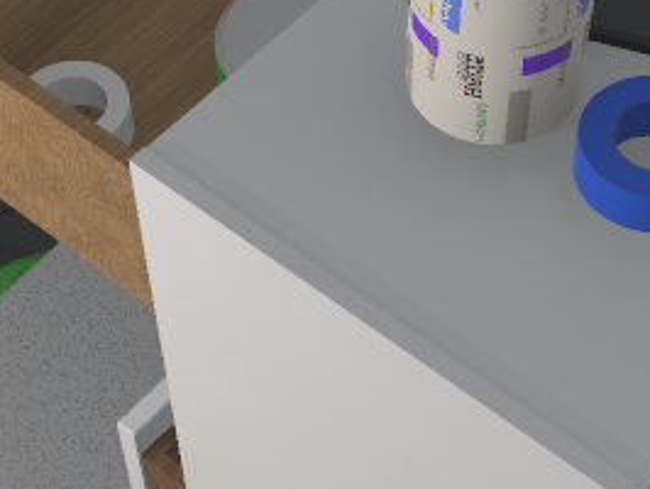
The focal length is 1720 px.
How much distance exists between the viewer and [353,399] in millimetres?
622

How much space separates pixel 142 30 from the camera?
2.717 feet

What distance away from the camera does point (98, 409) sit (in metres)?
1.008

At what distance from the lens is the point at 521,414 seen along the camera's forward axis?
1.817 feet

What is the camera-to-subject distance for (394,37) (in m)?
0.655

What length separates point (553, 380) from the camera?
0.562 m
